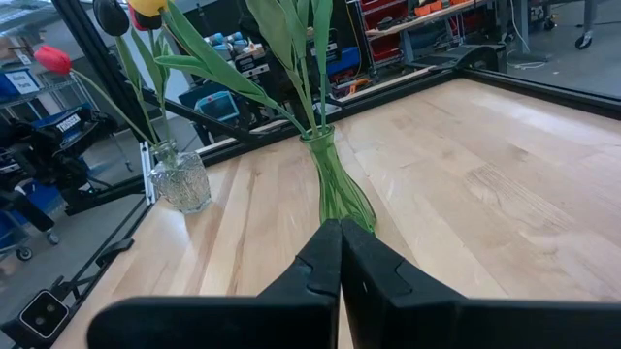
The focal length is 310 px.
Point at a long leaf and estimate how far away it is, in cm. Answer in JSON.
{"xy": [266, 19], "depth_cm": 23.9}
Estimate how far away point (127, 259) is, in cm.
47.9
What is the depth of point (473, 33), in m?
3.950
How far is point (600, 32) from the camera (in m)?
3.024
